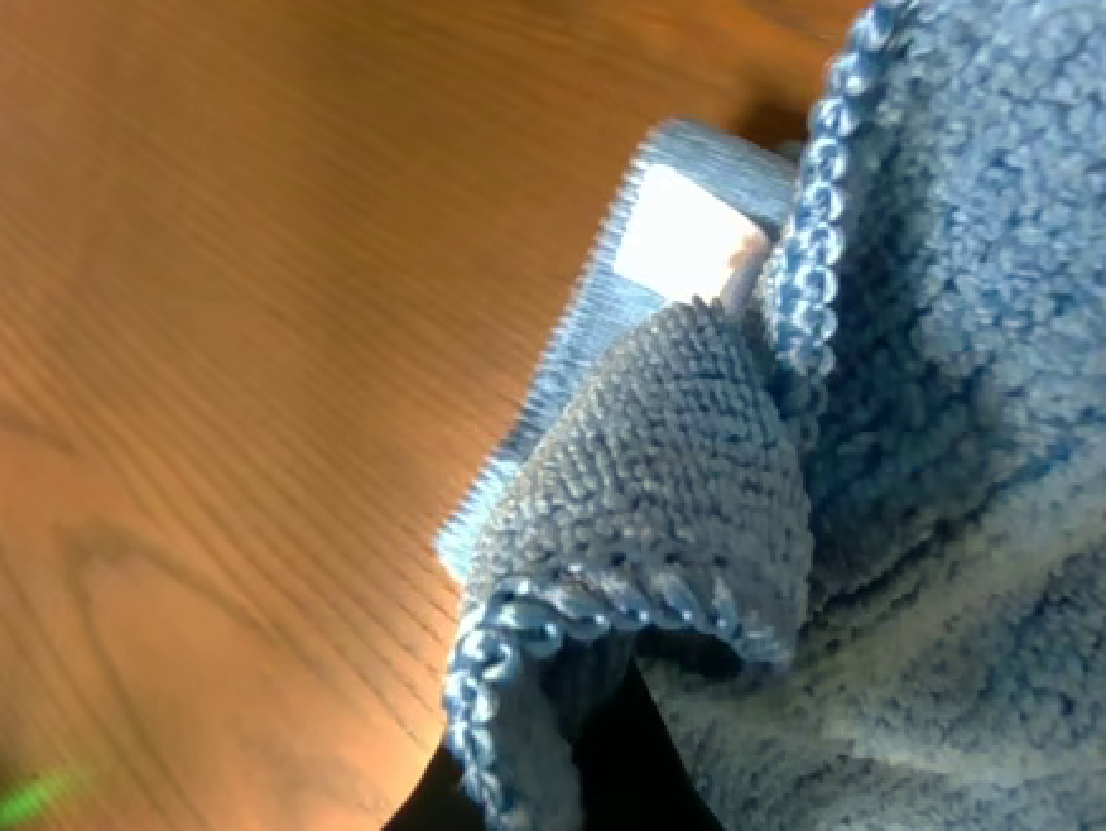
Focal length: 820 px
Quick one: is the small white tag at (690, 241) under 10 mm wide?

nope

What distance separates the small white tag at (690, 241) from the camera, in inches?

approx. 5 in

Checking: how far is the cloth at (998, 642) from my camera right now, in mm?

approx. 131 mm

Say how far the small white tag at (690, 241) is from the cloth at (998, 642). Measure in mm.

approx. 82 mm

